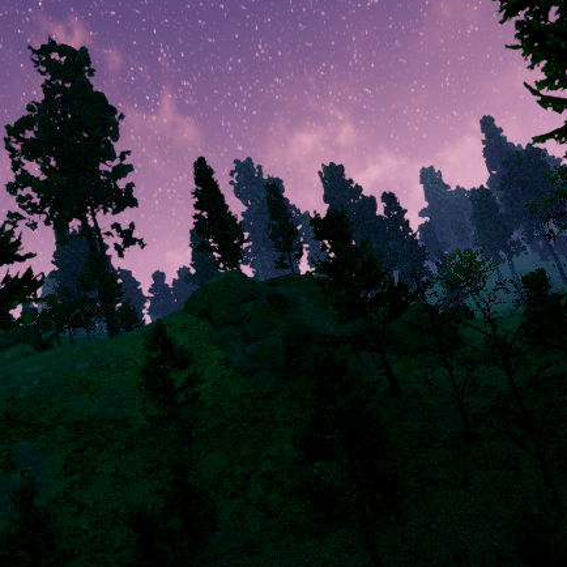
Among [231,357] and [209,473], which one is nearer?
[209,473]

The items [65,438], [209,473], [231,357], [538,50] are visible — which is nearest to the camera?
[538,50]

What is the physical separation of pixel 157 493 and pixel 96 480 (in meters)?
3.38

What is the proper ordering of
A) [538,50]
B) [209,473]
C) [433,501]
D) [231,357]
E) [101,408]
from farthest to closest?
[231,357] > [101,408] > [209,473] > [433,501] > [538,50]

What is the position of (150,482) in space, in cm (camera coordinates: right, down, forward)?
(-555, 842, 1878)

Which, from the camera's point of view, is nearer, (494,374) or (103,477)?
(103,477)

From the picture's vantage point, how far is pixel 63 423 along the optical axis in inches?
1077

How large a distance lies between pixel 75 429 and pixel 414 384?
20.3 meters

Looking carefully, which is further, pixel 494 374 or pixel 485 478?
pixel 494 374

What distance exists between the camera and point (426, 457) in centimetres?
1707

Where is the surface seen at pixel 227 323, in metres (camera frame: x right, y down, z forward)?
(-4.60, 3.30, 36.44)

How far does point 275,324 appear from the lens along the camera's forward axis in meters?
37.2

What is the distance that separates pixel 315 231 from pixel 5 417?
899 inches

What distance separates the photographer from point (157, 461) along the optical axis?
67.1ft

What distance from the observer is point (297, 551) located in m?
13.6

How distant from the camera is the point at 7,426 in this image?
2714 centimetres

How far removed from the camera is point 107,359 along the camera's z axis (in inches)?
1441

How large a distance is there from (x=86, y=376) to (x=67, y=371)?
8.18 ft

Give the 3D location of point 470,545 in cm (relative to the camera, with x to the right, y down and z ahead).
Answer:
(530, 732, 1179)

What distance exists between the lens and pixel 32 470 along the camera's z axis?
65.1 ft

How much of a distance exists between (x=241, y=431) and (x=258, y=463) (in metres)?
3.38

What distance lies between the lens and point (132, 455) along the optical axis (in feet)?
69.7

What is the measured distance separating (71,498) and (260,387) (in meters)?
15.4
